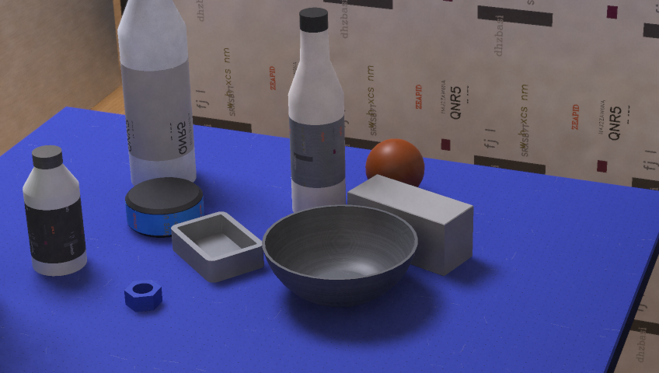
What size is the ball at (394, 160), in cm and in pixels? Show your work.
Real span ≈ 6.3 cm
Opposite edges: (367, 156), (423, 165)
Span in pixels = √((423 - 367)² + (165 - 156)²) = 57 px
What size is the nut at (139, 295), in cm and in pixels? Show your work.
Real span ≈ 3.6 cm
Opposite edges: (125, 297), (161, 293)
Span in pixels = √((161 - 125)² + (297 - 293)²) = 36 px
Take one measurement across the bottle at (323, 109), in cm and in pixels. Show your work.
Real span ≈ 5.9 cm
Opposite edges: (288, 110), (343, 109)
Span in pixels = √((343 - 288)² + (110 - 109)²) = 55 px
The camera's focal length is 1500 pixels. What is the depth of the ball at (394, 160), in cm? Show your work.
Depth = focal length × real span / span in pixels = 1500 × 6.3 / 57 = 165.8 cm
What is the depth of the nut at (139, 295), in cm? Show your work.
Depth = focal length × real span / span in pixels = 1500 × 3.6 / 36 = 150.0 cm
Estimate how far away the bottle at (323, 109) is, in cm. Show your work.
Depth = focal length × real span / span in pixels = 1500 × 5.9 / 55 = 160.9 cm
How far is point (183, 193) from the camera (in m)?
1.641
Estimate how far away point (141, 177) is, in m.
1.722
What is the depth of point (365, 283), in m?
1.434
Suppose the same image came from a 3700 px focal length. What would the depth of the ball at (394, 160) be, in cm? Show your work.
Depth = focal length × real span / span in pixels = 3700 × 6.3 / 57 = 408.9 cm
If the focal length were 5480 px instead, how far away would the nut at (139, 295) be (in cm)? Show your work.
Depth = focal length × real span / span in pixels = 5480 × 3.6 / 36 = 548.0 cm
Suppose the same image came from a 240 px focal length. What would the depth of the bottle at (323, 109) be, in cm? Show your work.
Depth = focal length × real span / span in pixels = 240 × 5.9 / 55 = 25.7 cm
